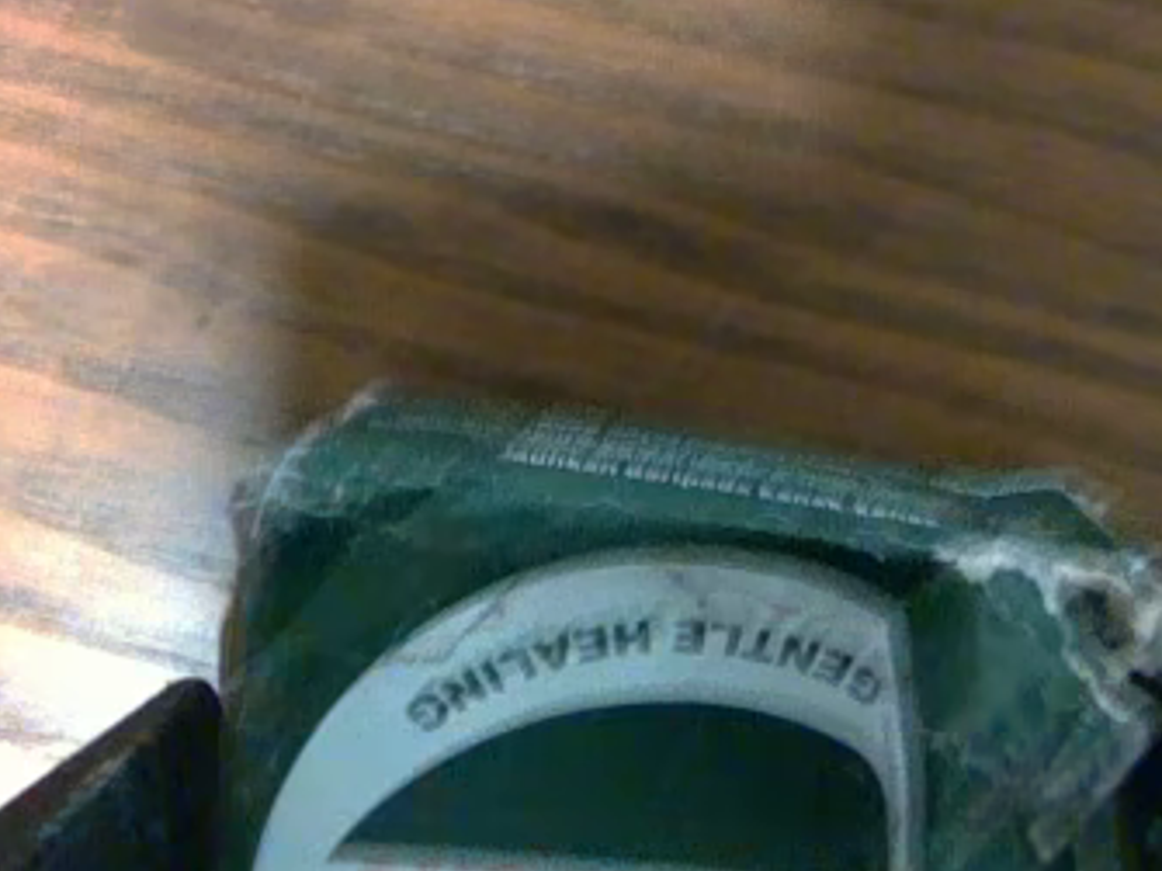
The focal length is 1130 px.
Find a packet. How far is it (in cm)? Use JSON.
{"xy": [691, 716], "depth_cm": 7.3}
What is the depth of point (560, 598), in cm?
7.3
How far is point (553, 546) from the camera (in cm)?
7.3
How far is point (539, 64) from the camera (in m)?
0.096
